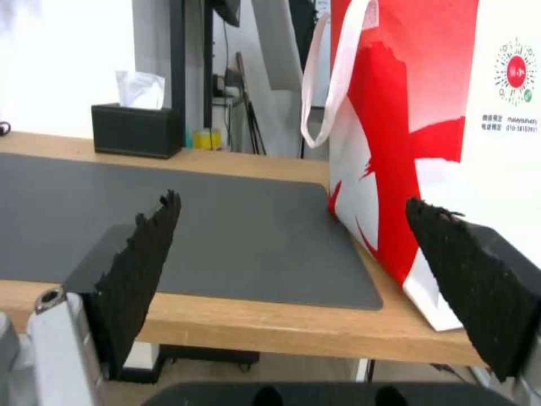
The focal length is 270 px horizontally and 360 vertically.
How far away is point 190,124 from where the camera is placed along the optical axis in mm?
1247

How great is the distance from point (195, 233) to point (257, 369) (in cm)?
103.0

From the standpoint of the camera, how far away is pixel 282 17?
5.512ft

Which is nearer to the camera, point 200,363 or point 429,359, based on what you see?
point 429,359

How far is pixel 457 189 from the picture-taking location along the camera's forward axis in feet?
0.848

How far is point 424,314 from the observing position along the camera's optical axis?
28.4 cm

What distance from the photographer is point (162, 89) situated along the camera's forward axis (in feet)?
2.489

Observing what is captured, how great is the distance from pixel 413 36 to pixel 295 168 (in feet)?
1.693

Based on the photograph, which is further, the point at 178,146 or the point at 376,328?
the point at 178,146

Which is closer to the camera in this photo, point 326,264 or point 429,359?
point 429,359

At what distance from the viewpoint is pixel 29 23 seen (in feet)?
2.650

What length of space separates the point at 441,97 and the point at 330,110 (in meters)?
0.108

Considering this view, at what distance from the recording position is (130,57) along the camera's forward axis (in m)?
0.830

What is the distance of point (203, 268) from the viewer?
0.339m

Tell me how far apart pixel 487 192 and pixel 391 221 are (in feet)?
0.292

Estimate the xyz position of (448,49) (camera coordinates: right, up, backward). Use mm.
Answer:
(164, 108, -251)

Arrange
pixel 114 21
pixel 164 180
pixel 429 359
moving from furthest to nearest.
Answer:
pixel 114 21, pixel 164 180, pixel 429 359

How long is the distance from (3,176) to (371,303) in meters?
0.682

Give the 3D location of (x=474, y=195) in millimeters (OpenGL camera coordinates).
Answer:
(193, 7, -259)

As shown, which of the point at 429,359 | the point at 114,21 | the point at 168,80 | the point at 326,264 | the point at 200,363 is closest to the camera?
the point at 429,359

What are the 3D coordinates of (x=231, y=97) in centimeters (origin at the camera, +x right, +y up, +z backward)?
(-29.8, 59.6, -202.9)

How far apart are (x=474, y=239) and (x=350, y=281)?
265 millimetres

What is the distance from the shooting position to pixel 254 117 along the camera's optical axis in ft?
8.839
